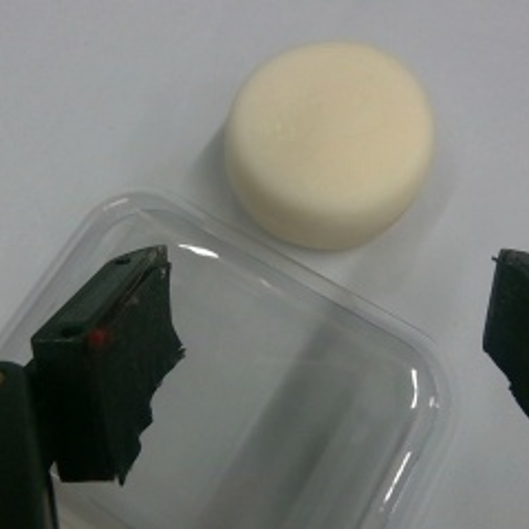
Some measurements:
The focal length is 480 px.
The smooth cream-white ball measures 2.5 inches across.
